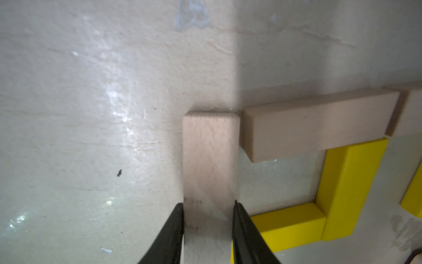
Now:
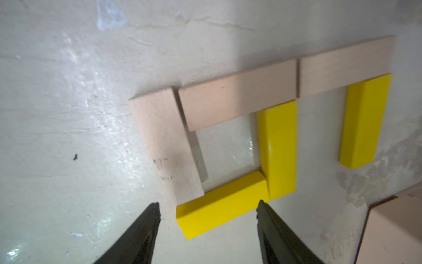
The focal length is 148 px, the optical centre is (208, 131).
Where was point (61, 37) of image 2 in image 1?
[129, 34]
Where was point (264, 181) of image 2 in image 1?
[323, 220]
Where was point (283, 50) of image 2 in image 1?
[380, 75]
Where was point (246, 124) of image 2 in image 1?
[312, 155]
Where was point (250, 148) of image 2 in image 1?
[310, 180]
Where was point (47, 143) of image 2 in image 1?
[91, 156]
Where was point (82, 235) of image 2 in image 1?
[112, 251]
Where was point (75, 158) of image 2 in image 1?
[119, 174]
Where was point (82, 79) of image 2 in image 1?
[143, 87]
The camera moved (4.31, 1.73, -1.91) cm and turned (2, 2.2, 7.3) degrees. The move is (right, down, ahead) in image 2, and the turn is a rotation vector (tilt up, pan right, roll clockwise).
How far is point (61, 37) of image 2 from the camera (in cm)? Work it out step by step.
In image 1: (129, 34)
Lens distortion: small, but non-square pixels can throw off triangulation
Depth: about 8.8 cm
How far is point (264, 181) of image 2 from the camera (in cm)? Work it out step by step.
In image 1: (323, 220)
Lens distortion: small, but non-square pixels can throw off triangulation
Depth: about 14.2 cm
